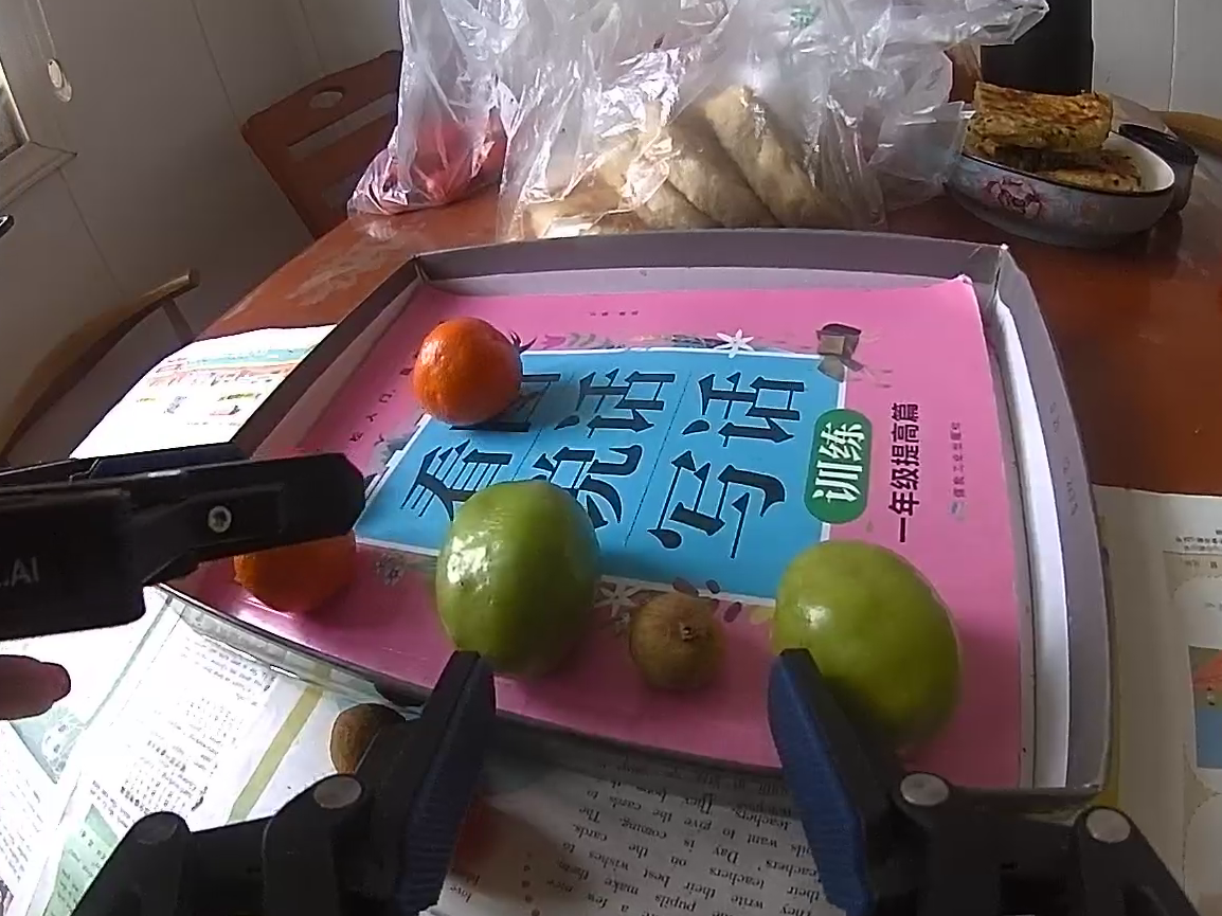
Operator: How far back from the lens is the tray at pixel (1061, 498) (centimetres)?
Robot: About 15.7 centimetres.
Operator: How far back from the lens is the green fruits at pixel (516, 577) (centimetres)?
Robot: About 15.2 centimetres.
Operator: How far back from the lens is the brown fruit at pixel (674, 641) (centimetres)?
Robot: About 15.0 centimetres.
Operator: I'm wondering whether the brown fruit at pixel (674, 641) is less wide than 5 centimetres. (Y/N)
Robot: Y.
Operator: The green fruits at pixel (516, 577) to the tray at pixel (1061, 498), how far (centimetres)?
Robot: About 15.1 centimetres.
